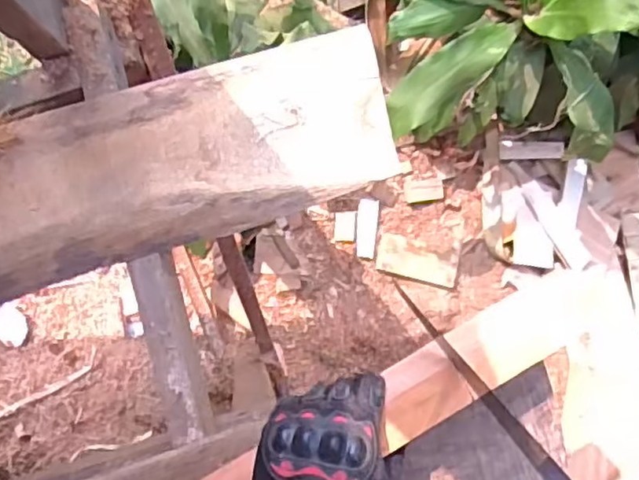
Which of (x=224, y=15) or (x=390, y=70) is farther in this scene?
(x=390, y=70)

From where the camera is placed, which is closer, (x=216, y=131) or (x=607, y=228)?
(x=216, y=131)

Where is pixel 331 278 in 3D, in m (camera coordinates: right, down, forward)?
(0.025, 0.081, 1.310)

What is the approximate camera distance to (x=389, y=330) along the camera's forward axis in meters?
1.26

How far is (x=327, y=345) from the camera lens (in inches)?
49.86

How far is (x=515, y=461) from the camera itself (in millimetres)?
639

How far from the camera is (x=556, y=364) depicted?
1.28m

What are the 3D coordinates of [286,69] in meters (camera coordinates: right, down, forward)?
(-0.034, -0.175, 0.653)

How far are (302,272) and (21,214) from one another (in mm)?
771

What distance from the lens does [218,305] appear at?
1349 millimetres

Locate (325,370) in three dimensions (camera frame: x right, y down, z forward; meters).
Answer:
(0.013, 0.256, 1.247)

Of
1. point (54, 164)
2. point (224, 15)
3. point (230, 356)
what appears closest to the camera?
point (54, 164)

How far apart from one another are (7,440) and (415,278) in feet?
2.78

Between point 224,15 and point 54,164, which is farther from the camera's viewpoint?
point 224,15

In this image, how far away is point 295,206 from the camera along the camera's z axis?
2.148 feet

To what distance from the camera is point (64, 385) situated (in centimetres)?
126.0

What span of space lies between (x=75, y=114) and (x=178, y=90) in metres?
0.10

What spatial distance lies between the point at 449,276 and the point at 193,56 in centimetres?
65.1

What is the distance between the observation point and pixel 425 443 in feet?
2.06

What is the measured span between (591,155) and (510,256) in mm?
320

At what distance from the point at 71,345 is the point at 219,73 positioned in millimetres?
877

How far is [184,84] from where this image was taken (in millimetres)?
634

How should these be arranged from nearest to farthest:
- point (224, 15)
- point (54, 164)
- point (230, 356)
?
point (54, 164)
point (224, 15)
point (230, 356)
